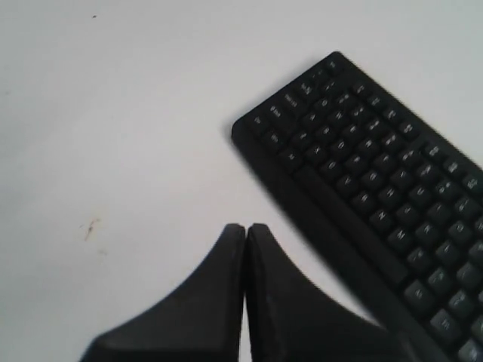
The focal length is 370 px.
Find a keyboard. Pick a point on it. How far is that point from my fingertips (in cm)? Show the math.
Where the fingertips would meet: pixel (245, 270), depth ≈ 12.0 cm
Keyboard: pixel (385, 197), depth ≈ 30.0 cm
Ahead = object depth − fingertip depth = 30.0 − 12.0 = 18.0 cm
Right of the fingertips ≈ 11.4 cm
Down from the fingertips ≈ -0.8 cm
Distance = √(ahead² + right² + down²) = √(18.0² + 11.4² + (-0.8)²) = 21.3 cm
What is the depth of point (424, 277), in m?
0.269
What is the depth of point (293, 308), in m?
0.068
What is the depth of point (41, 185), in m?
0.343
